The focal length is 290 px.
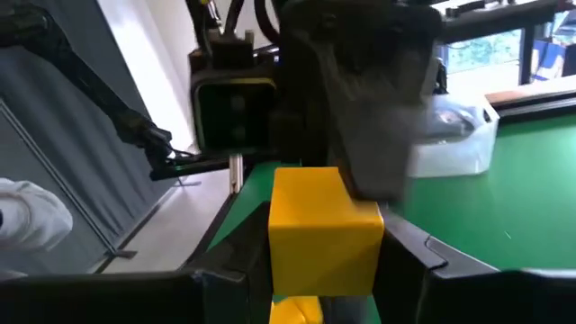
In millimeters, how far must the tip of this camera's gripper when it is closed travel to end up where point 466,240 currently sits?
287

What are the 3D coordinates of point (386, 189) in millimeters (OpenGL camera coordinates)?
(22, -6, -70)

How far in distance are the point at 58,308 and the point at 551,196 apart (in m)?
0.46

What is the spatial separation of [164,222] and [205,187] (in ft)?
1.52

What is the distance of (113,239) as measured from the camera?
6.598 ft

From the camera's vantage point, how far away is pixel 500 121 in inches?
20.51

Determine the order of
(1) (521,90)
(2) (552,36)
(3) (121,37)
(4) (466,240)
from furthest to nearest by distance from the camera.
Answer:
1. (2) (552,36)
2. (3) (121,37)
3. (1) (521,90)
4. (4) (466,240)

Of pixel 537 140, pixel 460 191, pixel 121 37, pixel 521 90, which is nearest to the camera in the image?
pixel 460 191

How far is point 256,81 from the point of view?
15.2 centimetres

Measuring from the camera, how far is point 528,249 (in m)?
0.29

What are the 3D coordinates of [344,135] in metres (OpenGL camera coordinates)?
(0.014, 0.008, -0.081)

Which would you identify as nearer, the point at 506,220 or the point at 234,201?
the point at 506,220

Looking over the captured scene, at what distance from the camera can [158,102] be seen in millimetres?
2652

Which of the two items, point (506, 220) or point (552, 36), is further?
point (552, 36)

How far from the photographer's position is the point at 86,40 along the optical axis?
6.389 feet

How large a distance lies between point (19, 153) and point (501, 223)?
2.13 meters

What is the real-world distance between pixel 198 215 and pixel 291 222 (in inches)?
88.34

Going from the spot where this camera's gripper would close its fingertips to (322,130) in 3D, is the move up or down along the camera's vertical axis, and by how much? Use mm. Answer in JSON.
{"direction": "up", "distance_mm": 36}

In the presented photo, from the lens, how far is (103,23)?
6.790ft

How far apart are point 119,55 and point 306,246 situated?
262.3 centimetres

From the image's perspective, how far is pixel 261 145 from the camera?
6.71 inches

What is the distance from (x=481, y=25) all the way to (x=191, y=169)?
84.9 centimetres

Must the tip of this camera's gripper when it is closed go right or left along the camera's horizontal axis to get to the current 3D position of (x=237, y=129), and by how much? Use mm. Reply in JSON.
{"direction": "left", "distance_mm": 42}

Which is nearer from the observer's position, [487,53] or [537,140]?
[537,140]

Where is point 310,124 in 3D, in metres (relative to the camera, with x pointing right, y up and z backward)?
(0.008, 0.021, -0.153)

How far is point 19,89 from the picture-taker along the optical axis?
5.202 feet

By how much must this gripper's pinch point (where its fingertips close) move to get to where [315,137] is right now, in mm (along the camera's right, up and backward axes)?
(1, 33, -44)
